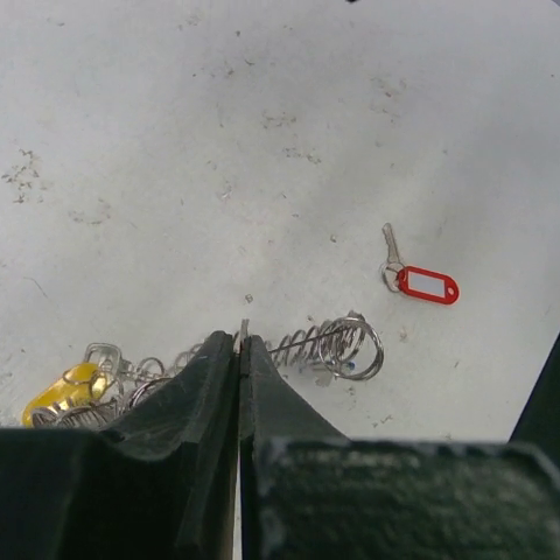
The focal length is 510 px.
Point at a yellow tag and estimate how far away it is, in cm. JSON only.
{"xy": [78, 387], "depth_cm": 27.7}
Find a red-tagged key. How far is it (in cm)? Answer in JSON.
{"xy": [425, 285], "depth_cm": 35.7}
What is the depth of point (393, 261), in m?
0.359
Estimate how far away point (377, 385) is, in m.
0.325
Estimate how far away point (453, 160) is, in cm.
40.9
